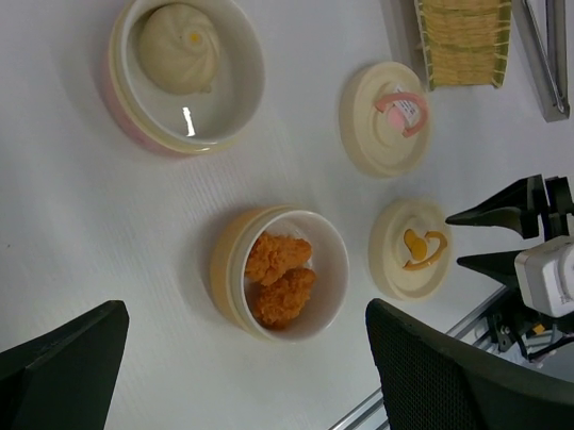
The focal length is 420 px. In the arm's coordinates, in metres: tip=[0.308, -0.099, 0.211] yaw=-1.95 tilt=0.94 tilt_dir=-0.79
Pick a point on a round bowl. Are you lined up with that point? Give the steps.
Round bowl: pixel (232, 290)
Going straight down, the gripper lands at: (126, 272)
Gap right in the image ≈ 0.074 m
Gap up in the image ≈ -0.015 m
Image right, in the arm's axes = (cos(yaw), sin(yaw)) = (cos(-1.95), sin(-1.95)) = (-0.370, -0.929)
Image up, in the arm's axes = (-sin(yaw), cos(yaw)) = (0.929, -0.370)
Move = gap right × image right + gap up × image up = 0.074 × (-0.370, -0.929) + (-0.015) × (0.929, -0.370) = (-0.041, -0.063) m
Goal = tip + move = (0.308, -0.099) + (-0.041, -0.063) = (0.267, -0.162) m
Length of the move = √((-0.041)² + (-0.063)²) = 0.075 m
Lined up (within 0.02 m)? 0.075 ≥ 0.02, so no
